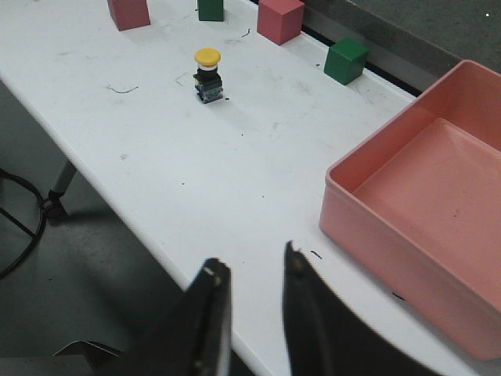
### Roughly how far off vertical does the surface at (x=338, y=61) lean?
0°

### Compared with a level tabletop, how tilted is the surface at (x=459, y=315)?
86°

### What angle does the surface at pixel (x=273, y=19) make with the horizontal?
88°

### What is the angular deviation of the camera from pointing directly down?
36°

